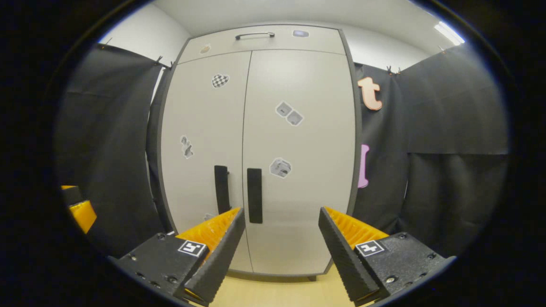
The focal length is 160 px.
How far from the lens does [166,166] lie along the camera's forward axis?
35.4 centimetres

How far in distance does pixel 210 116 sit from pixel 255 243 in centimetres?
41.2

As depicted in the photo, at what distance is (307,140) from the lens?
1.080 ft

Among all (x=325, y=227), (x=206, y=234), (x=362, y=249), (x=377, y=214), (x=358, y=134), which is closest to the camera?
(x=362, y=249)

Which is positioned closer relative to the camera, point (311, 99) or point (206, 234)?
point (206, 234)

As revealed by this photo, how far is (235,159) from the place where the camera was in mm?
349

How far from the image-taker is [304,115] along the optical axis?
327mm

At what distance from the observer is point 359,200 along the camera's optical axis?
89.4 cm

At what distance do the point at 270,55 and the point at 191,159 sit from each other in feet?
1.23

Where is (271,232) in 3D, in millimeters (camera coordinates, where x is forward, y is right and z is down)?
(355, -6, 240)

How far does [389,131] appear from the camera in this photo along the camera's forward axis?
0.85 metres

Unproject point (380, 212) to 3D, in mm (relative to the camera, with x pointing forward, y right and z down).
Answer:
(881, 825, 532)

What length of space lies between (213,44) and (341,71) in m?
0.40

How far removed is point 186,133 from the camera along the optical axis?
34.9cm

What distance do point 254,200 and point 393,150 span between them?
3.522 feet

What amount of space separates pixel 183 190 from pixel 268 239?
27.9cm

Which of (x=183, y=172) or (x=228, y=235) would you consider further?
(x=183, y=172)

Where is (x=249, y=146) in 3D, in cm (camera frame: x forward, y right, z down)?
(34.3, -5.5, -1.7)

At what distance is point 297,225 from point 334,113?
32.6 cm

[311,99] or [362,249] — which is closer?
[362,249]

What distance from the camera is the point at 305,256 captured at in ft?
1.17

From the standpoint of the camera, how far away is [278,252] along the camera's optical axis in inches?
14.27

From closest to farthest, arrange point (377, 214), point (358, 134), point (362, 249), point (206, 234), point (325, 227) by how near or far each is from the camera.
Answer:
point (362, 249) < point (206, 234) < point (325, 227) < point (358, 134) < point (377, 214)
